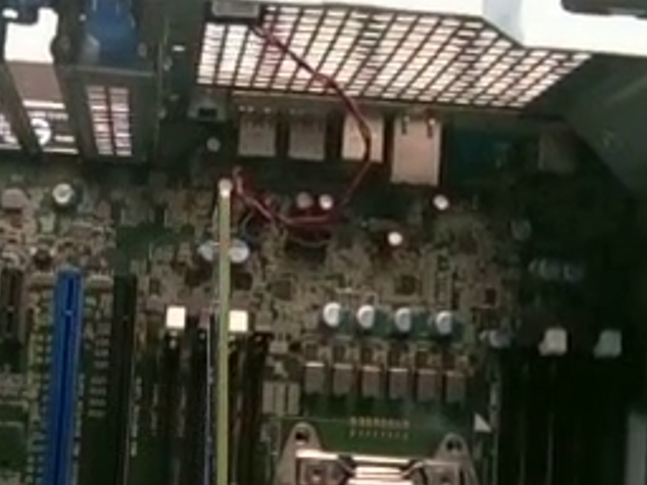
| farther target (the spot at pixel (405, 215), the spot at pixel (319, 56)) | The spot at pixel (405, 215). |
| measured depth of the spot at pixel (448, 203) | 387 millimetres. |
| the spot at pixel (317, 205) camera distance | 374 millimetres. |
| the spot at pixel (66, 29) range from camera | 259 millimetres. |
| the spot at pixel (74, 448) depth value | 347 millimetres. |
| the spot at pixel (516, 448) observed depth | 376 millimetres. |
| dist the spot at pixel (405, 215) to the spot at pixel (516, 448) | 95 millimetres. |
